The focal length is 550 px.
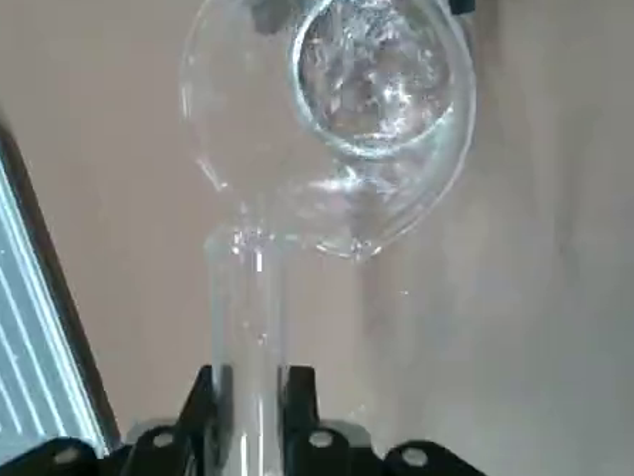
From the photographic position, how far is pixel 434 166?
8.12 inches

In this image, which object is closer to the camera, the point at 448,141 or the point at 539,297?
the point at 448,141

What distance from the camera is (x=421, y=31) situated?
189 millimetres

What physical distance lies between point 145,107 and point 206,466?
0.613 ft

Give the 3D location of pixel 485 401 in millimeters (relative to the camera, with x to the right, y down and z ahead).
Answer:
(81, 79, 275)

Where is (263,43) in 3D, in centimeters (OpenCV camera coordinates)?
(-1.8, -6.7, 18.6)

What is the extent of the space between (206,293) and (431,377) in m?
0.122

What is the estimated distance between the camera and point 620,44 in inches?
7.92

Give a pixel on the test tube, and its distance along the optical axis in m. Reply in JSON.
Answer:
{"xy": [243, 336], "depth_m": 0.141}

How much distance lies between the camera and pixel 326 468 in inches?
3.96

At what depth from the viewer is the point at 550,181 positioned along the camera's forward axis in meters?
0.226

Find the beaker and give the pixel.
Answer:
(330, 95)

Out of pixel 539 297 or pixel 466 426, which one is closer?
pixel 539 297

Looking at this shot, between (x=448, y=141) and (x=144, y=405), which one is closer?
(x=448, y=141)

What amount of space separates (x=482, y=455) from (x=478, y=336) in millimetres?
71

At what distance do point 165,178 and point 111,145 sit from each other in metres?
0.033

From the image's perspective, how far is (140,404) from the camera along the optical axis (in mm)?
340

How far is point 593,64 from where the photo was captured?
0.206 meters

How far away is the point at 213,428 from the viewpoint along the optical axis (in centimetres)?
12.8
